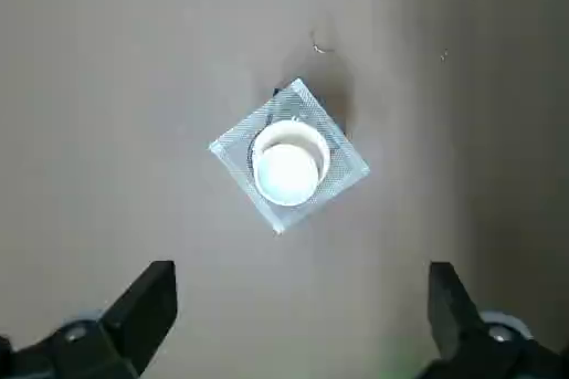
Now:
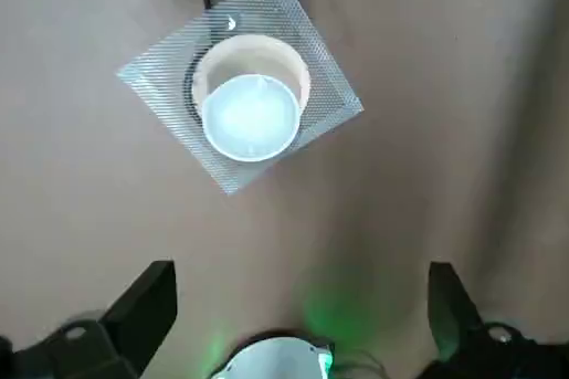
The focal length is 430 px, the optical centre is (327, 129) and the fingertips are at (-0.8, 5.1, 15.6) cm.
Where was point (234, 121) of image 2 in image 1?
[275, 177]
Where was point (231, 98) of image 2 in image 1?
[272, 161]
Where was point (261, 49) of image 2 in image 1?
[294, 130]
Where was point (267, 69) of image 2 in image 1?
[298, 143]
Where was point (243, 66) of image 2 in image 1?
[282, 141]
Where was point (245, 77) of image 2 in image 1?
[281, 146]
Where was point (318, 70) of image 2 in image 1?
[335, 145]
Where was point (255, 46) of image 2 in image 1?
[290, 128]
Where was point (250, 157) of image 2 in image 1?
[286, 202]
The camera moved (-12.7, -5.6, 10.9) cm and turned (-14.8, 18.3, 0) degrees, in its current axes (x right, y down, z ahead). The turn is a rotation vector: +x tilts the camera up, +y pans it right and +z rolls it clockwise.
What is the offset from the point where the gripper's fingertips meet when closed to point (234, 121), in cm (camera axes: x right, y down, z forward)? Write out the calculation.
Same point in image 1: (275, 177)
Lens distortion: small
Corrected for the turn = (275, 177) rotated by (14.8, -18.3, 0) degrees = (123, 63)
Parallax in x = 123 - 234 = -111 px
Pixels from centre = 123 - 327 = -204 px
Depth = (focal length * move right - pixels from centre * move ahead) / parallax = (430 * (-12.7) - (-204) * 10.9) / (-111) = (-5461 - (-2223.6)) / (-111) = -3237.4 / (-111) = 29.2 cm
Right of the camera = (x - centre x) * depth / focal length = (234 - 327) * 29.2 / 430 = -6.3 cm
Down from the camera = (y - centre y) * depth / focal length = (121 - 129) * 29.2 / 430 = -0.5 cm
Offset = (right, down, depth) - fingertips = (-6.3, -0.5, 29.2) - (-0.8, 5.1, 15.6) = (-5.5, -5.6, 13.6) cm
Is that point where the fingertips would close? no
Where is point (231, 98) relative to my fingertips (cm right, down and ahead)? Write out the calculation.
Same point in image 1: (272, 161)
Lens distortion: small
Corrected for the turn = (272, 161) rotated by (14.8, -18.3, 0) degrees = (118, 46)
Parallax in x = 118 - 231 = -113 px
Pixels from centre = 118 - 327 = -209 px
Depth = (focal length * move right - pixels from centre * move ahead) / parallax = (430 * (-12.7) - (-209) * 10.9) / (-113) = (-5461 - (-2278.1)) / (-113) = -3182.9 / (-113) = 28.2 cm
Right of the camera = (x - centre x) * depth / focal length = (231 - 327) * 28.2 / 430 = -6.3 cm
Down from the camera = (y - centre y) * depth / focal length = (98 - 129) * 28.2 / 430 = -2.0 cm
Offset = (right, down, depth) - fingertips = (-6.3, -2.0, 28.2) - (-0.8, 5.1, 15.6) = (-5.5, -7.1, 12.6) cm
Is that point where the fingertips would close? no
